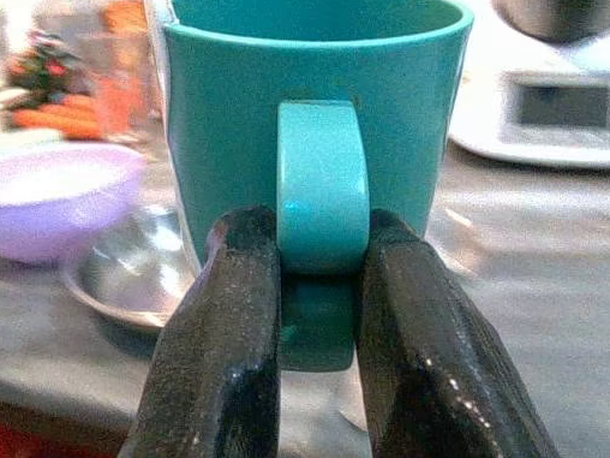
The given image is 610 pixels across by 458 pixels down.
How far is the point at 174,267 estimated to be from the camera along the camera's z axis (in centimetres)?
33.8

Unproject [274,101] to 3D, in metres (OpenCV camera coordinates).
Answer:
(-0.006, -0.025, 0.097)

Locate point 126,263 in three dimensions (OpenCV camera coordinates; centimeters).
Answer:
(-12.2, 2.4, 32.9)

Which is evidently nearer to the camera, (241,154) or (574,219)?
(241,154)

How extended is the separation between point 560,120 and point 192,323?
0.531 m

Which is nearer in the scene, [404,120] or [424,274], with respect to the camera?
[424,274]

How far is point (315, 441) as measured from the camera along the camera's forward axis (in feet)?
0.699

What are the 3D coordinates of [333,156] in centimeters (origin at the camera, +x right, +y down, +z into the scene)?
(0.5, -1.2, 8.4)

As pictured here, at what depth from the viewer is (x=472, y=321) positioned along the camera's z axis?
0.067m

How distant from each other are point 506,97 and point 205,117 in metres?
0.494

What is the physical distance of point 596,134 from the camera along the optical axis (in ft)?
1.607

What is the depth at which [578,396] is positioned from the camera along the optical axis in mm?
234

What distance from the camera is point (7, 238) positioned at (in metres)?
0.312

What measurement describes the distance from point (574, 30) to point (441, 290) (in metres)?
0.559

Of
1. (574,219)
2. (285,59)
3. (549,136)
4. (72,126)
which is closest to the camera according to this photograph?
(285,59)

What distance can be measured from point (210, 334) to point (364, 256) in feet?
0.102

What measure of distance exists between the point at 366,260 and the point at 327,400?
0.558 feet

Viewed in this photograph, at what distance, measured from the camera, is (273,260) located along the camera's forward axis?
7.7 centimetres

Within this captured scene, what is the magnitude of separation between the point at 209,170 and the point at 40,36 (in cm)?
85.6

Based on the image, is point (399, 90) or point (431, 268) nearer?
point (431, 268)

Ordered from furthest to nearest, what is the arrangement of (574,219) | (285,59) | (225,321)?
1. (574,219)
2. (285,59)
3. (225,321)

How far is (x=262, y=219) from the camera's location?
9.0 cm

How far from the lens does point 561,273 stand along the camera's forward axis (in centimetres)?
33.3
